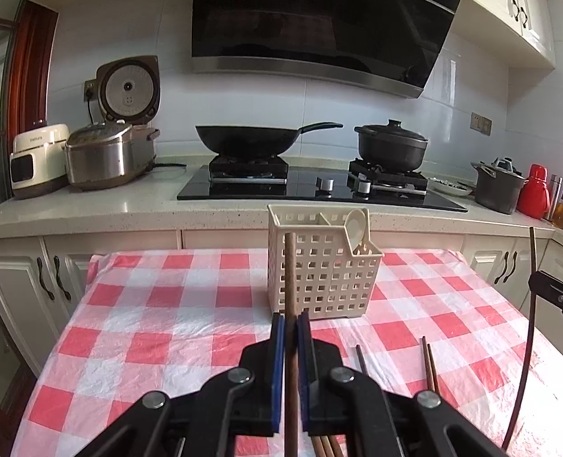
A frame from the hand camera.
(1) Roughly how far is the point at column 73, row 271 from the point at column 215, row 108 in the actual scene?
1: 77.8 centimeters 2: 163.4 centimeters 3: 112.8 centimeters 4: 53.7 centimeters
Solution: 1
(2) I want to know how far the point at column 461, row 150 is from the camera.
1: 121.6 centimeters 2: 499.4 centimeters 3: 194.8 centimeters 4: 311.9 centimeters
Solution: 1
(3) Where along the depth axis is the point at column 349, row 405, counting from the camera?
1: 6.0 centimeters 2: 3.7 centimeters
Solution: 1
(4) I need to know if the point at column 228, row 186 is closer than 40 centimeters to the camera.
1: Yes 2: No
Solution: 2
(5) Tell me the distance between the camera and the point at column 215, row 108.
1: 149.0 centimeters 2: 100.6 centimeters
Solution: 2
(6) Distance, the point at column 228, row 186 to the point at column 204, row 25?
1: 117.1 centimeters 2: 59.6 centimeters
Solution: 2
(7) Tell me if the point at column 340, row 291 is nearer to the camera than 17 centimeters.
1: No 2: Yes
Solution: 1
